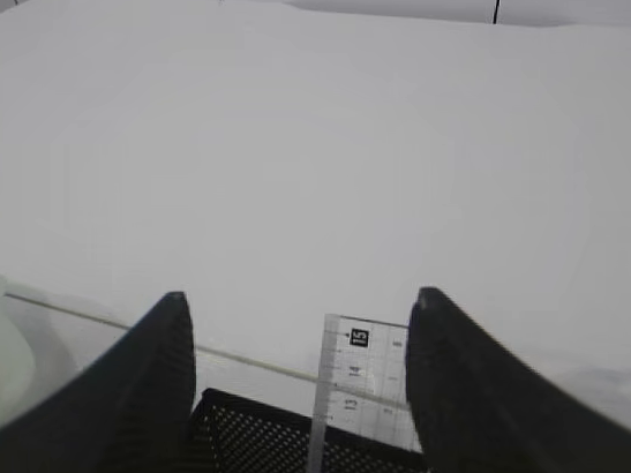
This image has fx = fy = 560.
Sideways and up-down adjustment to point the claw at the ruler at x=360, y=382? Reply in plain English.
Just 1.8 cm right and 4.3 cm down.
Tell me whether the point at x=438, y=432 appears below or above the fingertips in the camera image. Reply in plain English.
In the camera image, the point at x=438, y=432 is below the fingertips.
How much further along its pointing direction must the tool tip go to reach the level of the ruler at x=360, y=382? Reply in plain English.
Close to 2.2 cm.
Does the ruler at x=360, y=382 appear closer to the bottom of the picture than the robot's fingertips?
Yes.
